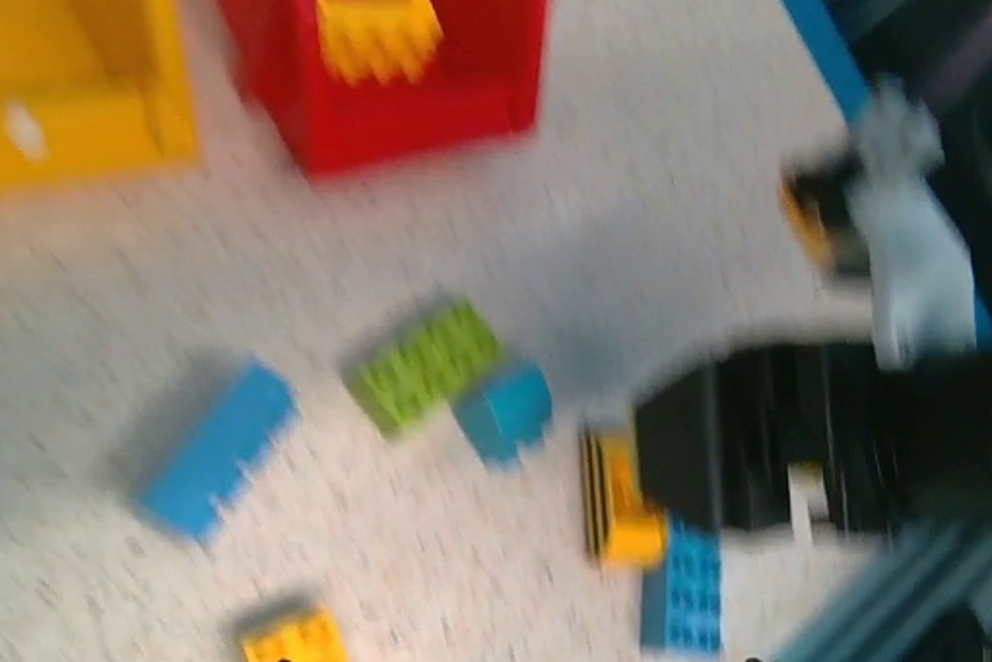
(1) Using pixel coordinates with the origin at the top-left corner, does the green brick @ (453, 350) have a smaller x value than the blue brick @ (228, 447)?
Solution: no
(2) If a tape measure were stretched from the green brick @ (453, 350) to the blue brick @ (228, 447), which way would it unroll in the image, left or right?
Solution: left
